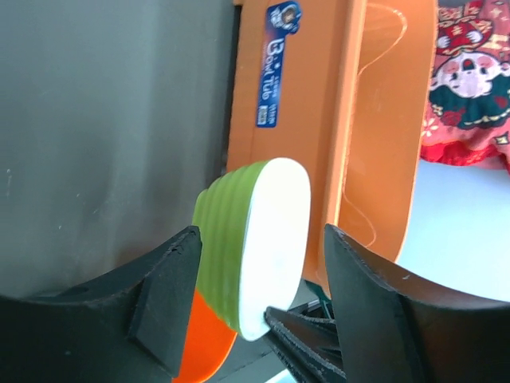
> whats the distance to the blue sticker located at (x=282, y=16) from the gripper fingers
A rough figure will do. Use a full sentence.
The gap between the jaw tips and the blue sticker located at (x=282, y=16) is about 239 millimeters.
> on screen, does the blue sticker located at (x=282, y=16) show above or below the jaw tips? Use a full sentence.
In the frame, the blue sticker located at (x=282, y=16) is above the jaw tips.
